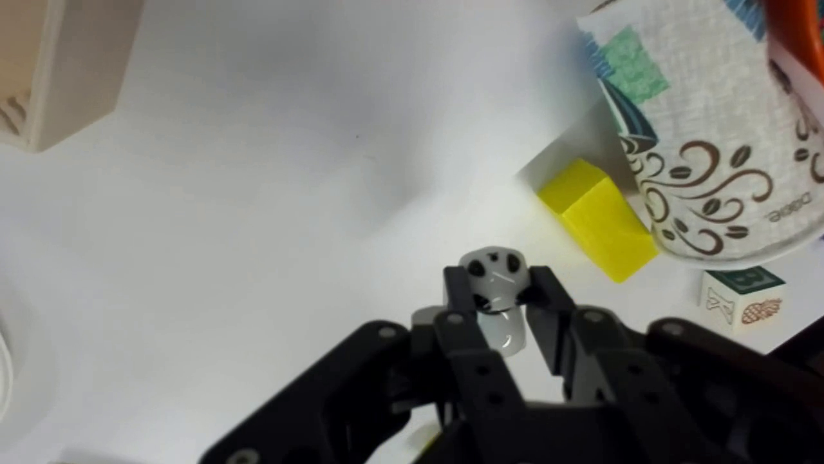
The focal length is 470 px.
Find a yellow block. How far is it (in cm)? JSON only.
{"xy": [582, 197], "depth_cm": 22.2}
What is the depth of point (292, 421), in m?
0.090
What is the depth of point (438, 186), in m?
0.239
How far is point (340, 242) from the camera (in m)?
0.244
